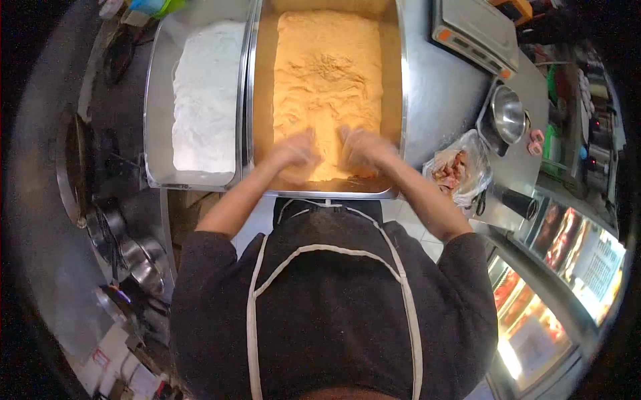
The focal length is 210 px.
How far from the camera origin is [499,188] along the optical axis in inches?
22.30

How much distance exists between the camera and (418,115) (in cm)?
50.8

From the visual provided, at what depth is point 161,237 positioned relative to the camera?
0.60 meters

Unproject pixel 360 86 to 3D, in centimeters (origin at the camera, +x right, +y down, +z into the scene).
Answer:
(10.3, -28.3, 45.8)

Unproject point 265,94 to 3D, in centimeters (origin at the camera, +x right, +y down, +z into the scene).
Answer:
(-13.8, -26.1, 45.7)

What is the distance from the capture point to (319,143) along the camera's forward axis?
1.633 ft

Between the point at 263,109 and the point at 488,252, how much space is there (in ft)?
5.79

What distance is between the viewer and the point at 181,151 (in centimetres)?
50.3

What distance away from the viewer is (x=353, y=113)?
0.49 metres

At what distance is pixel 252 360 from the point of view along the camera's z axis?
0.13 m

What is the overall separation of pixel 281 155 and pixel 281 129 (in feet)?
0.52

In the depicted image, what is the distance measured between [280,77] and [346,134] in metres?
0.23

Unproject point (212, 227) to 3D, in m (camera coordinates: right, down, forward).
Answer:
(-0.189, 0.052, 0.322)

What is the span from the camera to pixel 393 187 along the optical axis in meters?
0.40

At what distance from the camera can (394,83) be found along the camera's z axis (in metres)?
0.45

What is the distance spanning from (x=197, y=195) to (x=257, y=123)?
0.63m

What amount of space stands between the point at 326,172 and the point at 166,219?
2.023 feet
